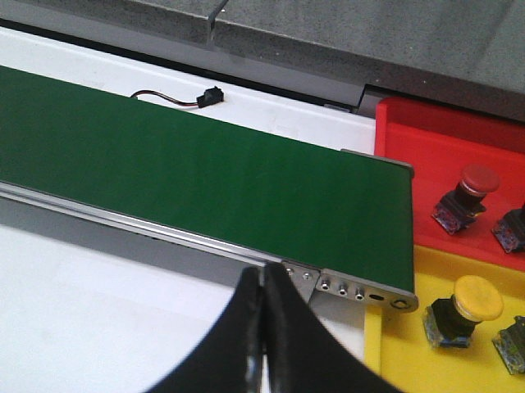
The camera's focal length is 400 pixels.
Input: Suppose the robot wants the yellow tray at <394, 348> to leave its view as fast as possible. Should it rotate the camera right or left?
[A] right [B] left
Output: B
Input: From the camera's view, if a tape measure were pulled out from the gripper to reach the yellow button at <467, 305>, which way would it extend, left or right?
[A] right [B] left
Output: A
